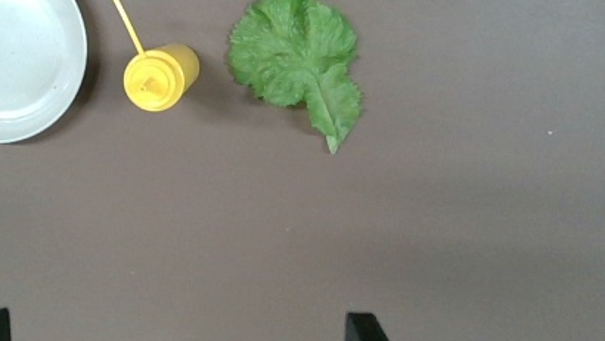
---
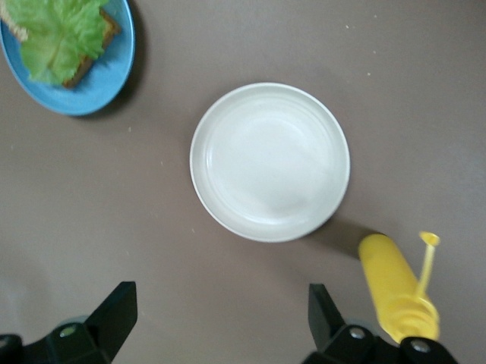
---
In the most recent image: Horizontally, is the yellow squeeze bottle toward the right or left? right
